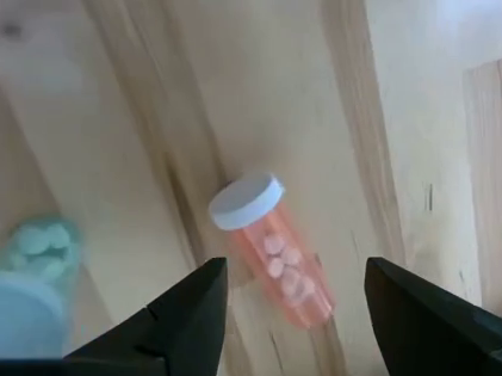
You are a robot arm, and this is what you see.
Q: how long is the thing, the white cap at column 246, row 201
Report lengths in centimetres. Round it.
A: 3
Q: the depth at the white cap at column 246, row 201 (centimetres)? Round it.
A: 16
